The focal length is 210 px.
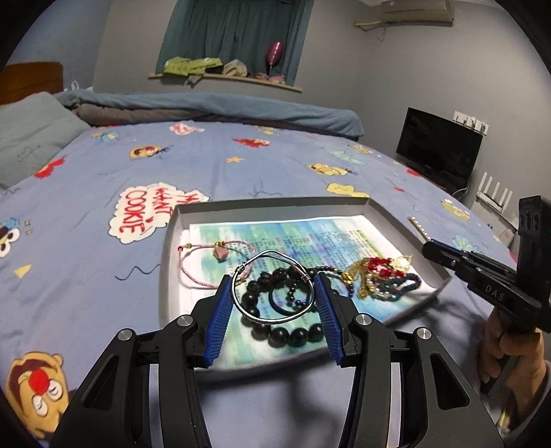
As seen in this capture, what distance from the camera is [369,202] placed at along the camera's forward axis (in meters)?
0.324

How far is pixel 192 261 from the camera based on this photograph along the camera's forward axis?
20.6 cm

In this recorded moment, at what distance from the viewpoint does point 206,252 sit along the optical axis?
0.220m

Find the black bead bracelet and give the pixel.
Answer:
(292,336)

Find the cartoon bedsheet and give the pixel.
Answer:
[86, 214]

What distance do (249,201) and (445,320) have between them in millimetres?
286

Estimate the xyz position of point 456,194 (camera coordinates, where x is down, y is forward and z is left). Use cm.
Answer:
(-23.5, 106.9, -125.6)

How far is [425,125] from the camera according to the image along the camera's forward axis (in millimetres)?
1204

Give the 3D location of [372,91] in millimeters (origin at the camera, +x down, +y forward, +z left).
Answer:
(-1519, 1822, -1077)

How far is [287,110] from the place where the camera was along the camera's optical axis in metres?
1.027

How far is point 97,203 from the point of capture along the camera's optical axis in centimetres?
24.4

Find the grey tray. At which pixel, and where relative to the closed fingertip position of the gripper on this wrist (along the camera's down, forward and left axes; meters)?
(168,262), offset (-0.004, 0.043, 0.096)

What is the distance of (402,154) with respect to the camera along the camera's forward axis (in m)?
1.483

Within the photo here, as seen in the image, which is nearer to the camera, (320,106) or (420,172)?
(420,172)

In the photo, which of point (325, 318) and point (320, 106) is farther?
point (320, 106)

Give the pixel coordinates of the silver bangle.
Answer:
(272, 288)

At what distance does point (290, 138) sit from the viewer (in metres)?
0.823

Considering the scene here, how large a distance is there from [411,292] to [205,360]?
0.236 meters

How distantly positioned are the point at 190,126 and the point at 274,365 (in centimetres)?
88.7

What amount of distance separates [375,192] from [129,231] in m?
0.499

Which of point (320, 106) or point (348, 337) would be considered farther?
point (320, 106)
